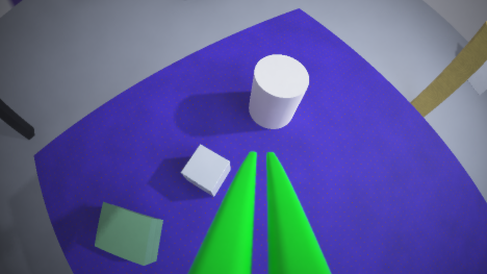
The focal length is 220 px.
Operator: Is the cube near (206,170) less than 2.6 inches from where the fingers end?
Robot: No
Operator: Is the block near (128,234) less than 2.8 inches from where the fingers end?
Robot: No
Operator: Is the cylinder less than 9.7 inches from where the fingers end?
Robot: Yes
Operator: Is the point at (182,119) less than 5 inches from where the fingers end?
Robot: No
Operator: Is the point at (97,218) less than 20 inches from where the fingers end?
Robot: Yes
